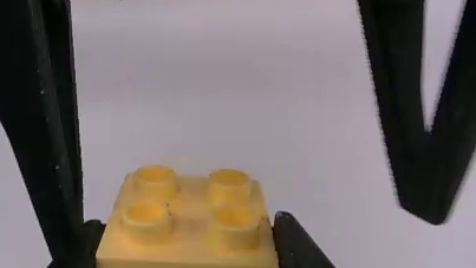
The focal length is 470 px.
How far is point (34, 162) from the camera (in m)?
0.09
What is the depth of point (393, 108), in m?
0.12
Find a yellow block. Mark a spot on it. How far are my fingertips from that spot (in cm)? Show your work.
Where the fingertips would meet: at (185, 242), depth ≈ 9.5 cm
Yellow block: at (187, 259), depth ≈ 7.5 cm
Forward = object depth - fingertip depth = 7.5 - 9.5 = -2.0 cm
Right of the fingertips ≈ 0.0 cm
Down from the fingertips ≈ -0.5 cm
Total distance = √(forward² + right² + down²) = √((-2.0)² + 0.0² + (-0.5)²) = 2.1 cm
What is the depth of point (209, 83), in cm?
39.1
